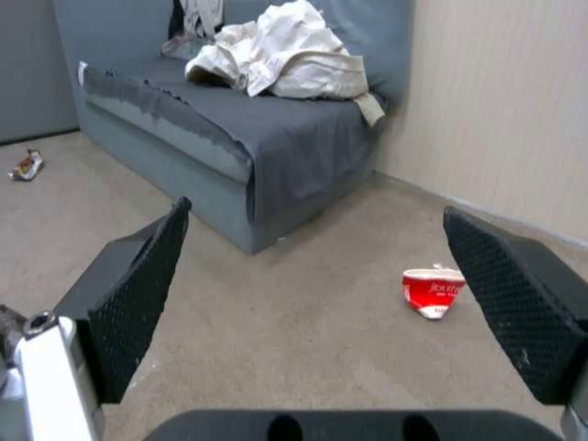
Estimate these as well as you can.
[request] Work out which of the spot at [529, 172] and the spot at [280, 275] is closer to the camera.
[reply] the spot at [280, 275]
[request] What depth would a depth sensor at the camera report for the spot at [413, 30] (centimetres)?
[reply] ~112.2 cm
[request] Is the spot at [191, 375] more than 100 cm from where the picture was taken? (yes/no)
[reply] no
[request] Q: distance between the spot at [508, 224] and the spot at [191, 375] (centimetres)?
[reply] ~109.7 cm
[request] What's the distance from my viewpoint to the spot at [488, 398] (centimetres)?
[reply] ~55.2 cm
[request] Is the spot at [508, 224] in excess of 250 cm from the lens? (yes/no)
[reply] no
[request] I'd like the distance from the camera to the spot at [66, 228]. Report lengths in centimetres.
[reply] ~94.1 cm
